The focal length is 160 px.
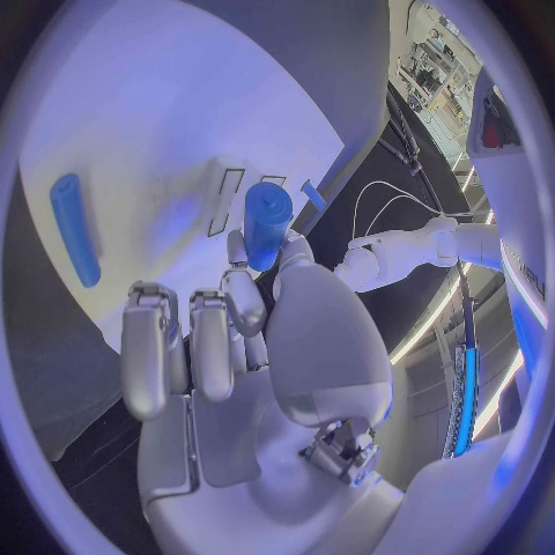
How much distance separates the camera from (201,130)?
0.218 feet

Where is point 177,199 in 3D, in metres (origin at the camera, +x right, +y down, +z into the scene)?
(-0.062, -0.041, 0.087)

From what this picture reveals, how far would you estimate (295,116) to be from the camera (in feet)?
0.358

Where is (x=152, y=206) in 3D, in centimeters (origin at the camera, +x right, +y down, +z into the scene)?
(-7.2, -3.4, 7.4)

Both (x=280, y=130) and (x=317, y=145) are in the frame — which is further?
(x=317, y=145)

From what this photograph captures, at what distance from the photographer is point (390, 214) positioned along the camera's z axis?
550mm

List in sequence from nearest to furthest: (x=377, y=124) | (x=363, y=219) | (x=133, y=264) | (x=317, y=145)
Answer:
(x=133, y=264), (x=317, y=145), (x=377, y=124), (x=363, y=219)

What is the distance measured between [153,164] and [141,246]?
0.049 metres

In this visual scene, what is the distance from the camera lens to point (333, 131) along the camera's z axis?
0.175m

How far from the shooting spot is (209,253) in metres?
0.171

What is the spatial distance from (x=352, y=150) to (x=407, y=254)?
0.248 metres

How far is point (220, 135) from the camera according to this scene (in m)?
0.078

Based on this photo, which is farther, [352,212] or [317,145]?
[352,212]

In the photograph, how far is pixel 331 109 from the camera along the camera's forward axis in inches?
5.30

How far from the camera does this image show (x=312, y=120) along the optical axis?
129 millimetres

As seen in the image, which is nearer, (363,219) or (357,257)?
(357,257)

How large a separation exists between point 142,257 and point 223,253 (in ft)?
0.369

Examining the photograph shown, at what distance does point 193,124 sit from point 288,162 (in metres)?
0.119

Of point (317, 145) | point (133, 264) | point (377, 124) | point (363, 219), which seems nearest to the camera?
point (133, 264)

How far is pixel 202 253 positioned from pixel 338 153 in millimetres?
283

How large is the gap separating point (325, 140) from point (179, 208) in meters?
0.200

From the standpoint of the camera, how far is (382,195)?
54.5cm

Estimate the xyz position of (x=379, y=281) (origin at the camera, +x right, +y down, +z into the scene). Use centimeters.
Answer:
(25.9, 0.9, 32.3)
